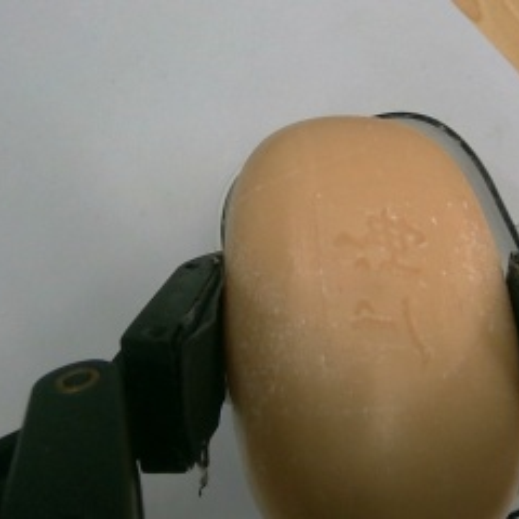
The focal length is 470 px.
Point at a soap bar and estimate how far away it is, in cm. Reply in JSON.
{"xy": [373, 364], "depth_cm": 7.2}
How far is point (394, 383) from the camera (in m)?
0.072
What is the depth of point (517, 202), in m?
0.202
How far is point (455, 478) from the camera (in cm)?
7.2
